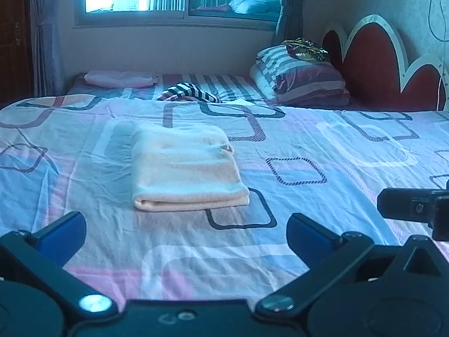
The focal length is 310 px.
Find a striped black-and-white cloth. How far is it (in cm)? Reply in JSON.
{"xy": [190, 92], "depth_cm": 142.0}
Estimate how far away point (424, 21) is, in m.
1.275
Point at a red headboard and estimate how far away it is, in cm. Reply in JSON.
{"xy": [386, 67], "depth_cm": 158.6}
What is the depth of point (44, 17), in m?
2.035
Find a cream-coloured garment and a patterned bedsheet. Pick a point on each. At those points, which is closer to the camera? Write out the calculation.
Cream-coloured garment: pixel (184, 169), depth ≈ 54.0 cm
Patterned bedsheet: pixel (340, 175), depth ≈ 59.7 cm
Depths: 54.0 < 59.7
Closer to the camera: cream-coloured garment
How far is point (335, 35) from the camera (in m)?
2.154
